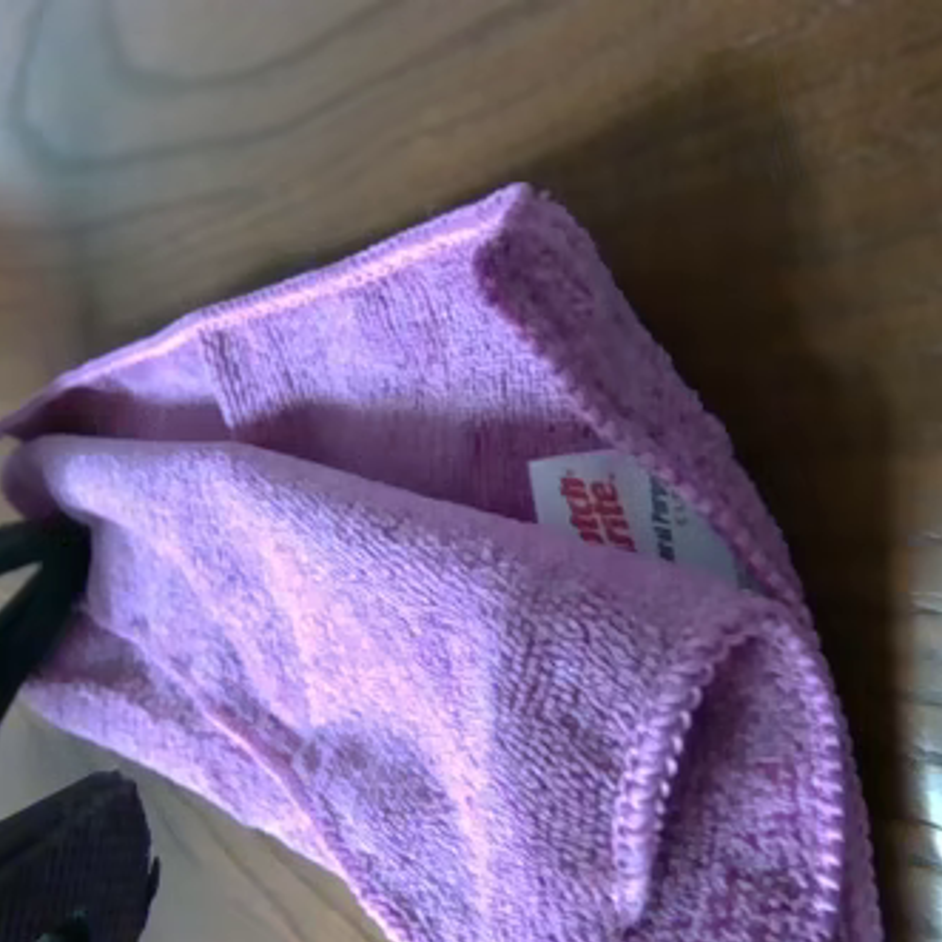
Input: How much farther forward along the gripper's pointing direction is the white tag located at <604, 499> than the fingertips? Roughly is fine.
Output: Roughly 5 cm ahead of the tips.
